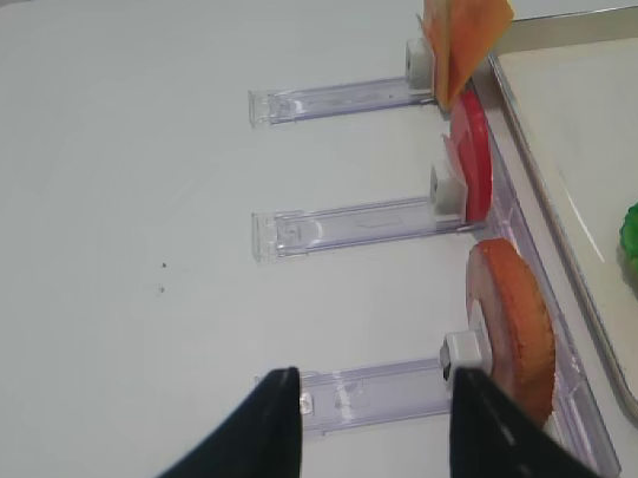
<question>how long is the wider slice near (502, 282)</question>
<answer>8.7 centimeters</answer>
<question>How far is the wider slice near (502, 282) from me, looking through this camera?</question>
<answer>25.6 centimeters</answer>
